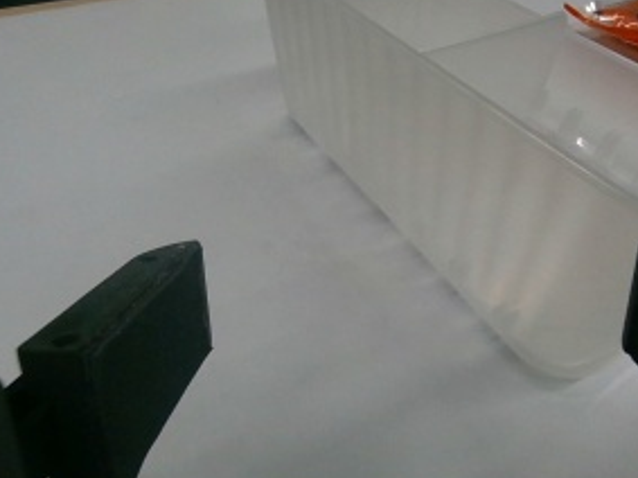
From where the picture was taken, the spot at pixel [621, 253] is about one hundred fifteen millimetres away.
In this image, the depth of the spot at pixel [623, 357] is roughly one hundred seventy-five millimetres.
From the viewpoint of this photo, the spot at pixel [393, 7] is two hundred eighty-five millimetres away.
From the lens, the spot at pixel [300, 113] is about two hundred sixty-nine millimetres away.
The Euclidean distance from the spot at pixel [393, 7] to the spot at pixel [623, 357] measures two hundred twenty-four millimetres.
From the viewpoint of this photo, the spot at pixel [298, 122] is two hundred seventy-seven millimetres away.
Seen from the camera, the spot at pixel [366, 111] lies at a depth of one hundred ninety-nine millimetres.
